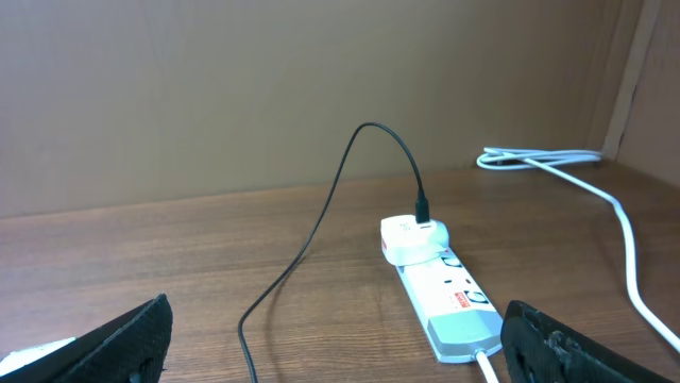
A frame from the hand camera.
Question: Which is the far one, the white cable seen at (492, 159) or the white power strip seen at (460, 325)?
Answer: the white cable

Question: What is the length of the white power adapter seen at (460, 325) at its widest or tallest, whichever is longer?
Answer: 160 mm

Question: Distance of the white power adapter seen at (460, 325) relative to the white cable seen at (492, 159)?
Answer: 414 mm

